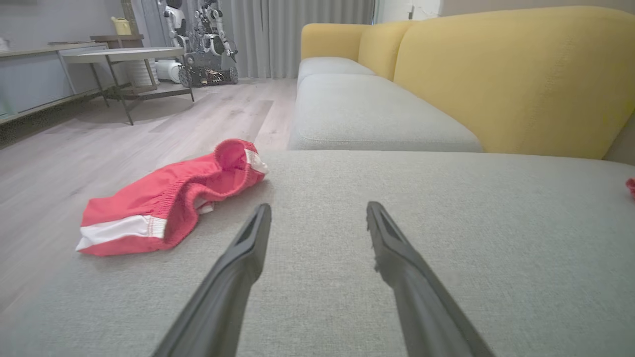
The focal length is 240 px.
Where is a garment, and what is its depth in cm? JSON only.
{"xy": [140, 221], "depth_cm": 25.2}
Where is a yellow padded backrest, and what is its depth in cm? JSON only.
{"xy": [526, 71], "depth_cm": 59.2}
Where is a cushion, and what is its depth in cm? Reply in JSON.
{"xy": [358, 113], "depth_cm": 75.4}
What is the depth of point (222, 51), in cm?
300.6
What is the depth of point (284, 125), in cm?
178.3
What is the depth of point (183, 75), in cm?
283.0
